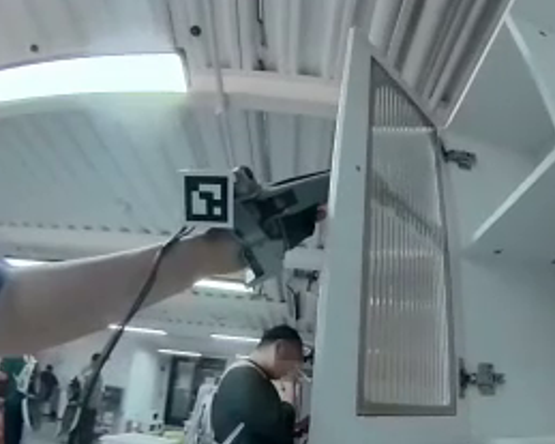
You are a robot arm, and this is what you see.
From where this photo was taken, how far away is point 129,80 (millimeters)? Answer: Roughly 1462 mm from the viewpoint.
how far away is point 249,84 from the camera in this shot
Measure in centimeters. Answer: Point 249,84 sits about 171.1 cm away.
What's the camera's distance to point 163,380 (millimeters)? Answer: That's 3904 mm.
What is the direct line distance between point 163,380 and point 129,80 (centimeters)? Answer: Estimated: 367.0 cm.
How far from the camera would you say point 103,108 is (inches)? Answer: The camera is 85.3 in from point 103,108.
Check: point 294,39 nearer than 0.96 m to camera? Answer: nope
